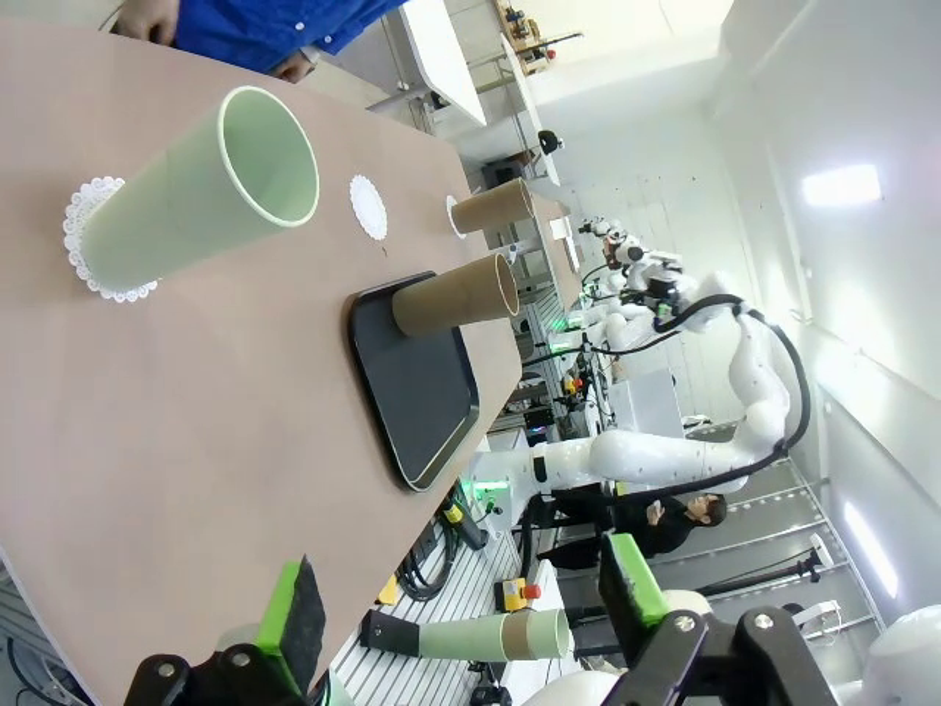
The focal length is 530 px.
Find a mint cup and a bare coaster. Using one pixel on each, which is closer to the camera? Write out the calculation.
Mint cup: pixel (208, 183), depth ≈ 23.4 cm
Bare coaster: pixel (369, 206), depth ≈ 71.8 cm
Comparison: 23.4 < 71.8
Closer to the camera: mint cup
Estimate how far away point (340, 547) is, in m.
0.50
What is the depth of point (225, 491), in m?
0.38
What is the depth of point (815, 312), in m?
3.44
